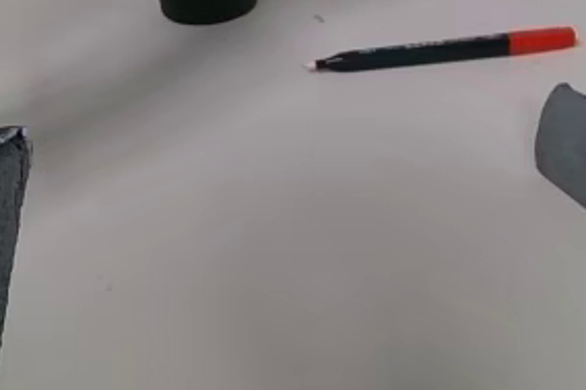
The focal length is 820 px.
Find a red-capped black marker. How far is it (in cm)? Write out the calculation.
Location: (547, 40)
Edges: (308, 66), (576, 37)
Size in the image = √((576 - 308)² + (66 - 37)²) = 270 px
True size ≈ 13.2 cm
Distance from the camera = focal length · true size / size in the image = 820 · 13.2 / 270 = 40.1 cm
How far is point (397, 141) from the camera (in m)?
0.347
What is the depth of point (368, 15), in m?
0.462
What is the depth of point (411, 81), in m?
0.391
